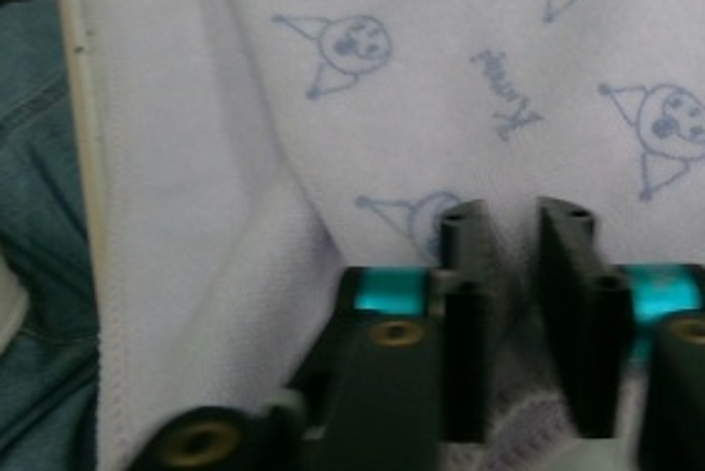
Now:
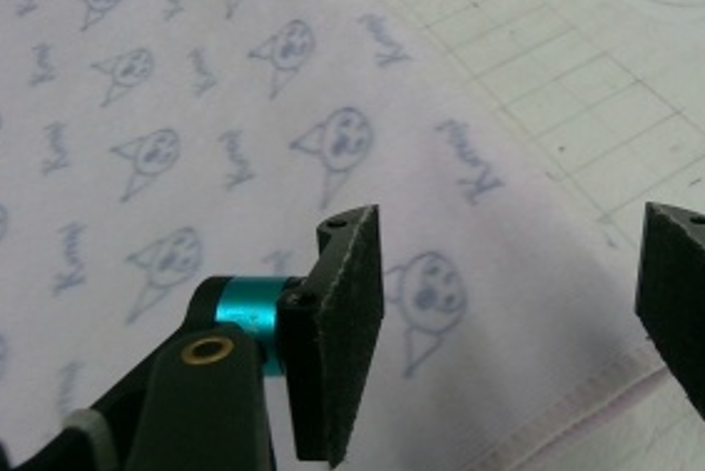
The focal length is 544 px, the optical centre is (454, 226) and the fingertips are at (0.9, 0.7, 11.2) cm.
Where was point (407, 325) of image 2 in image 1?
[643, 150]
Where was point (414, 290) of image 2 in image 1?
[652, 118]
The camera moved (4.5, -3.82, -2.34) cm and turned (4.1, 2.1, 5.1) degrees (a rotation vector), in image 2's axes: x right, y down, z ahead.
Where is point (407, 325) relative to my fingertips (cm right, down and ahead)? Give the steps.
Same point in image 1: (643, 150)
Lens distortion: small
Corrected for the turn = (643, 150) rotated by (-4.1, -2.1, -5.1) degrees = (614, 175)
Disparity in x = 614 − 407 = 207 px
Pixels from centre = 614 − 454 = 160 px
Depth = (focal length × move right − pixels from centre × move ahead) / disparity = (544 × 4.5 − 160 × (-2.34)) / 207 = (2448 − (-374.4)) / 207 = 2822.4 / 207 = 13.6 cm
Right of the camera = (x − centre x) × depth / focal length = (407 − 454) × 13.6 / 544 = -1.2 cm
Down from the camera = (y − centre y) × depth / focal length = (325 − 226) × 13.6 / 544 = 2.5 cm
Offset = (right, down, depth) − fingertips = (-1.2, 2.5, 13.6) − (0.9, 0.7, 11.2) = (-2.1, 1.8, 2.4) cm
If I closed now, would that point be between the fingertips? no
